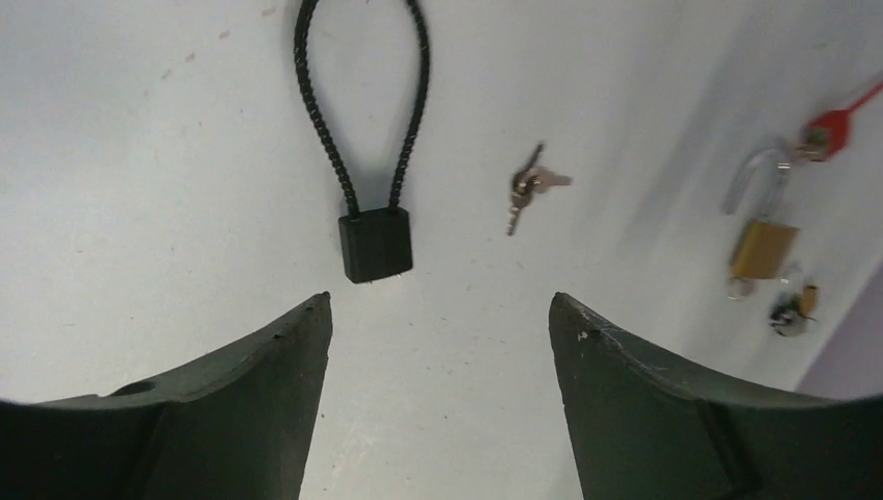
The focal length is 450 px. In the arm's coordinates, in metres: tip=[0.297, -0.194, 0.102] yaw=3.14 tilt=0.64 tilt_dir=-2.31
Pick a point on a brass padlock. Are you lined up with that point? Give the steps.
Brass padlock: at (763, 249)
Spot straight below the gripper: (369, 233)
Error right in the image ≈ 0.352 m
Error up in the image ≈ -0.079 m
Image right, in the arm's axes = (cos(yaw), sin(yaw)) = (cos(3.14), sin(3.14)) = (-1.000, 0.002)
Image up, in the arm's axes = (-sin(yaw), cos(yaw)) = (-0.002, -1.000)
Move = error right * image right + error up * image up = 0.352 * (-1.000, 0.002) + (-0.079) * (-0.002, -1.000) = (-0.352, 0.080) m
Goal = tip + move = (0.297, -0.194) + (-0.352, 0.080) = (-0.055, -0.114) m
Distance to move = sqrt((-0.352)^2 + 0.080^2) = 0.361 m
Lined up (within 0.02 m)? 0.361 >= 0.02, so no
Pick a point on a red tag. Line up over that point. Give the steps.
Red tag: at (828, 127)
Spot straight below the gripper: (369, 233)
Error right in the image ≈ 0.391 m
Error up in the image ≈ 0.022 m
Image right, in the arm's axes = (cos(yaw), sin(yaw)) = (cos(3.14), sin(3.14)) = (-1.000, 0.002)
Image up, in the arm's axes = (-sin(yaw), cos(yaw)) = (-0.002, -1.000)
Move = error right * image right + error up * image up = 0.391 * (-1.000, 0.002) + 0.022 * (-0.002, -1.000) = (-0.391, -0.021) m
Goal = tip + move = (0.297, -0.194) + (-0.391, -0.021) = (-0.094, -0.215) m
Distance to move = sqrt((-0.391)^2 + (-0.021)^2) = 0.392 m
Lined up before moving (within 0.02 m)? 0.392 >= 0.02, so no
